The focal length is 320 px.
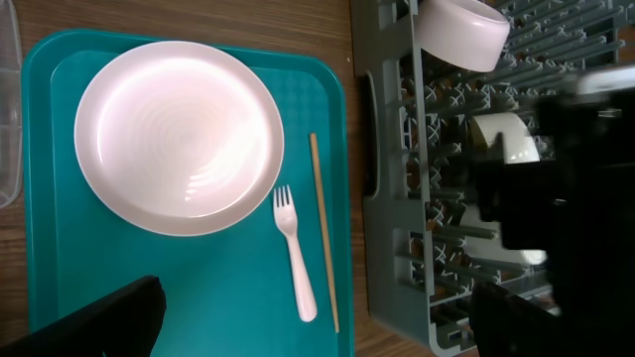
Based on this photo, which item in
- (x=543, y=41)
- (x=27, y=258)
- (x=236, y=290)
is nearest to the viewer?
(x=27, y=258)

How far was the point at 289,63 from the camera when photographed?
0.364m

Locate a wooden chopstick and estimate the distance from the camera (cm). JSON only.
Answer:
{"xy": [323, 233], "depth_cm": 38.1}

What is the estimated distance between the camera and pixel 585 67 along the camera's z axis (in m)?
0.567

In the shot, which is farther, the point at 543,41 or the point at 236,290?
the point at 543,41

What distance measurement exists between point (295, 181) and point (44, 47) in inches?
10.02

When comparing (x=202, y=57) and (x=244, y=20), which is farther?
(x=244, y=20)

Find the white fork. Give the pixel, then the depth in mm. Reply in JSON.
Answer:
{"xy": [295, 253], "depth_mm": 359}

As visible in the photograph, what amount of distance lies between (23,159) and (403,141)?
35.2 centimetres

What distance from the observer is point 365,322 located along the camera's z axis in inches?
16.27

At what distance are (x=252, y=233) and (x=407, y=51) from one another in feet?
0.827

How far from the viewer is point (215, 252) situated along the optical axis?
0.334 meters

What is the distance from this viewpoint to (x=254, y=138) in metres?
0.347

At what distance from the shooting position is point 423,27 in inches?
13.59

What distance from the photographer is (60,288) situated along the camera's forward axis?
28.1cm

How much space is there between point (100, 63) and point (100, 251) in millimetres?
173

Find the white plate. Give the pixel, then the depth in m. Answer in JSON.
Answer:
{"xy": [179, 137], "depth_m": 0.319}

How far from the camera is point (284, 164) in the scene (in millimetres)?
365

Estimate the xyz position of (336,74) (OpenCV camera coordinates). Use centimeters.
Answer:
(2.3, -13.0, 40.0)

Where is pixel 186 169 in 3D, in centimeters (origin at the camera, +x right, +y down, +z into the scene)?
(-13.2, -1.0, 32.1)
